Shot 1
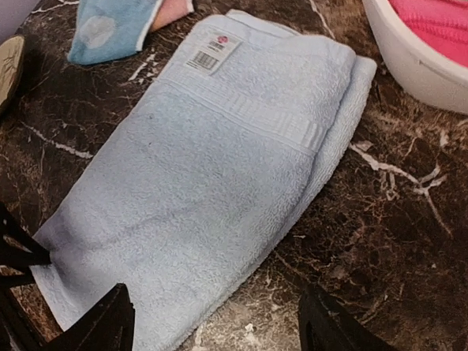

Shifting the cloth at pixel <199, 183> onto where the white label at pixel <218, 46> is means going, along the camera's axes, 0.015 metres to the right, 0.118 metres up and 0.021 metres forward.
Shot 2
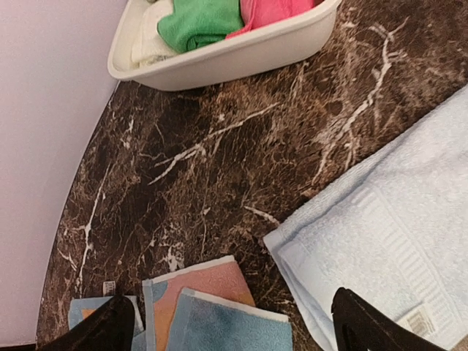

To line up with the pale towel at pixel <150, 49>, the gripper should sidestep left.
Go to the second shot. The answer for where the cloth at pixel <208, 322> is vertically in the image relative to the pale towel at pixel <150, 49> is down.
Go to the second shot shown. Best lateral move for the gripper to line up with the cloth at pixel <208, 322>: left.
